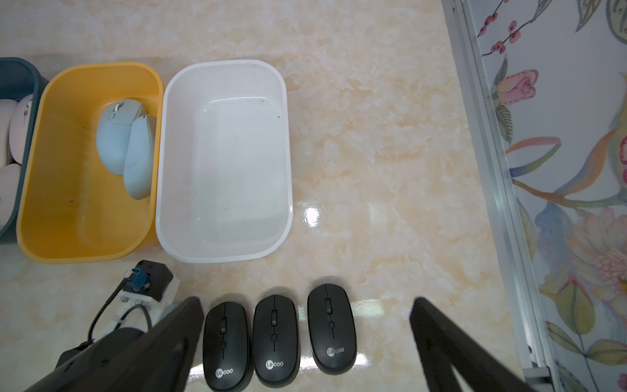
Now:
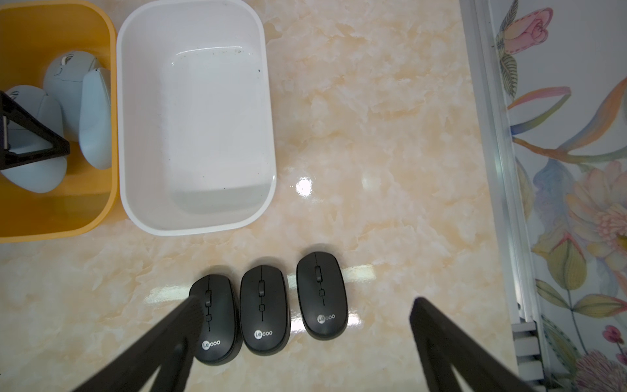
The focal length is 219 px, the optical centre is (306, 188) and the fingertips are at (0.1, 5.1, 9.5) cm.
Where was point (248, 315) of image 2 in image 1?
[260, 344]
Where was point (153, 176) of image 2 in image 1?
[182, 207]
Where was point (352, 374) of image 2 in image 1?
out of view
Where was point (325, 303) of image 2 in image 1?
[334, 336]
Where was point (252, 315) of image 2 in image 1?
[265, 344]
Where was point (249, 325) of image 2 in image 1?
[260, 354]
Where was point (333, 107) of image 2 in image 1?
[343, 150]
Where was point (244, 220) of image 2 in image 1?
[262, 252]
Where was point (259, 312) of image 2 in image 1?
[271, 342]
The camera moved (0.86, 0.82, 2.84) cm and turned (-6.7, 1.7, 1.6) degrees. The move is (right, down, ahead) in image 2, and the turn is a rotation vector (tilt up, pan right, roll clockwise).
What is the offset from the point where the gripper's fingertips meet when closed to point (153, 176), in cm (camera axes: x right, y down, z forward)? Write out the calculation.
In image 1: (182, 207)
Lens distortion: small
With the camera's turn undone = (182, 207) rotated by (6.7, -1.7, -1.6) degrees = (174, 185)
Disparity in x = 174 − 153 = 21 px
Pixels from centre = 174 − 306 = -132 px
Depth = (focal length × move right − pixels from centre × move ahead) ÷ disparity = (219 × 0.86 − (-132) × 2.84) ÷ 21 = (188.34 − (-374.88)) ÷ 21 = 563.22 ÷ 21 = 26.8 cm
Right of the camera ≈ -18.7 cm
Down from the camera ≈ -1.3 cm
Offset = (right, down, depth) − fingertips = (-18.7, -1.3, 26.8) − (0.1, 5.1, 9.5) = (-18.8, -6.4, 17.3) cm
Is that point where the fingertips would close? no
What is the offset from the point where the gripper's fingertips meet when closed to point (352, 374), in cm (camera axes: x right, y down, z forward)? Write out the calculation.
In image 1: out of view, so can't triangulate
Depth by eye ≈ 27.9 cm
Right of the camera ≈ 5.9 cm
Down from the camera ≈ 22.1 cm
Offset = (right, down, depth) − fingertips = (5.9, 22.1, 27.9) − (0.1, 5.1, 9.5) = (5.8, 17.0, 18.4) cm
Is that point where the fingertips would close? no
